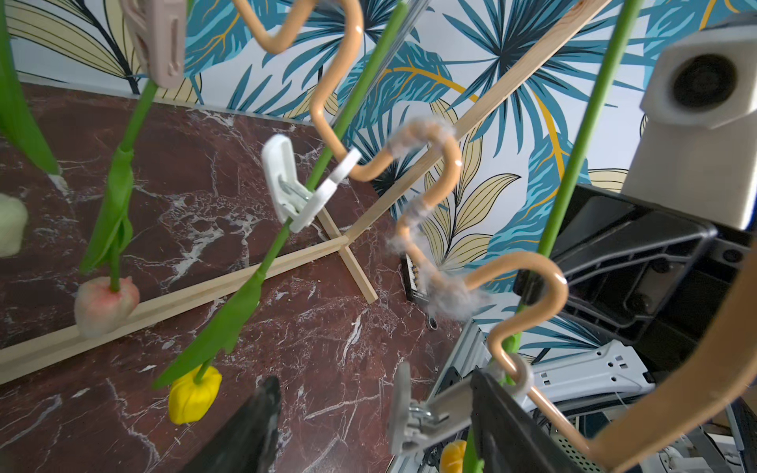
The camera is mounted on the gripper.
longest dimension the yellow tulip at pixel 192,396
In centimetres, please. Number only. 5.4
